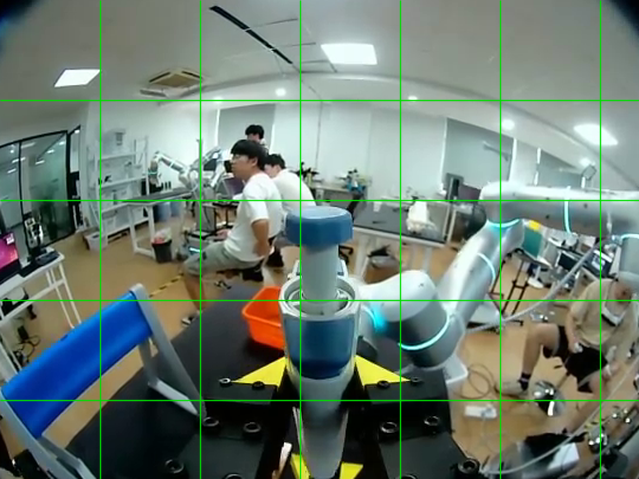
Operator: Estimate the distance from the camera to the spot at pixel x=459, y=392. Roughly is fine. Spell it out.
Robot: Four feet.
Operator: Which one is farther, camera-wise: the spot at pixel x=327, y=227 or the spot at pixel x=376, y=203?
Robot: The spot at pixel x=376, y=203.
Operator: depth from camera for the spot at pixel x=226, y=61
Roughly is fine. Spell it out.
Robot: Nine feet.
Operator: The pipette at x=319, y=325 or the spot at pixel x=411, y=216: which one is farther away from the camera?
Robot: The spot at pixel x=411, y=216.
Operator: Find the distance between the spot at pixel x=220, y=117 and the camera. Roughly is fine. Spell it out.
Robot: Seventeen feet.
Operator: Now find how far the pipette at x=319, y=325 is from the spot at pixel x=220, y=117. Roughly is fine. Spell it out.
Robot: Twenty-one feet.
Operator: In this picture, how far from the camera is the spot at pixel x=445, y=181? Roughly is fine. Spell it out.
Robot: Fifteen feet.
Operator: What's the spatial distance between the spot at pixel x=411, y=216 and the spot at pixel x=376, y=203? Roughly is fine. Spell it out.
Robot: Two feet.
